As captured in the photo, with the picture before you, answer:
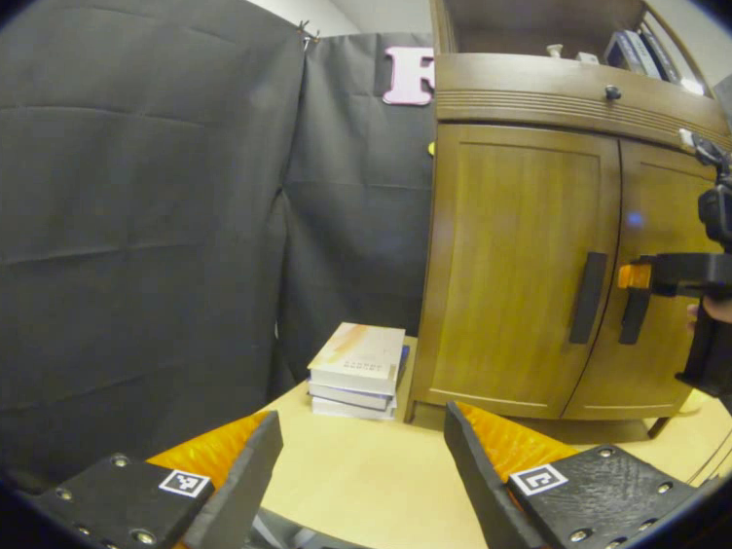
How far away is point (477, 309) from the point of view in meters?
0.48

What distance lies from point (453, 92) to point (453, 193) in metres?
0.20

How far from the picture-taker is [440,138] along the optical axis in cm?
43.7

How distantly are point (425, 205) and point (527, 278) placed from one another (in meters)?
0.65

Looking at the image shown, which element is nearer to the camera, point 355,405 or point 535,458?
point 535,458

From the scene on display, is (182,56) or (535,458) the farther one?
(182,56)

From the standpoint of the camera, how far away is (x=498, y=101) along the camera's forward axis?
1.265ft

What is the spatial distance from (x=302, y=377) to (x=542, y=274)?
1.04 meters

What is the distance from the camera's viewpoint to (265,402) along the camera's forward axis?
3.420 ft

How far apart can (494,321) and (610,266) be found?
0.22 m

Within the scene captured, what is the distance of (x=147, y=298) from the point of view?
667mm

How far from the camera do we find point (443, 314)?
19.88 inches

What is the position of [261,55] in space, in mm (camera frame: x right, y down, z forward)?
(-390, -916, 830)

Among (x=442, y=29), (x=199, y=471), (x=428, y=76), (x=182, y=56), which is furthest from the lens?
(x=428, y=76)

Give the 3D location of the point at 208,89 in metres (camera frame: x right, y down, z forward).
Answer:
(-0.489, -0.644, 0.705)

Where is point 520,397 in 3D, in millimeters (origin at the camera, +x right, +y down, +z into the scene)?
(284, 262, 482)

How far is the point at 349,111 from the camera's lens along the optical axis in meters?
1.03

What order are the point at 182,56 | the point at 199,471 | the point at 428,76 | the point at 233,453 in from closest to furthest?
1. the point at 199,471
2. the point at 233,453
3. the point at 182,56
4. the point at 428,76

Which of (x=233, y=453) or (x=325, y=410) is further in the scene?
(x=325, y=410)

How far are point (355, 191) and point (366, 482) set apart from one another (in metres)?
0.97

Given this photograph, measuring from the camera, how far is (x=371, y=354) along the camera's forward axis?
0.69m

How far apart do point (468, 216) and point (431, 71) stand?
94.7 centimetres

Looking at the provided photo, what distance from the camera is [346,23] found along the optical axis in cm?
105.0
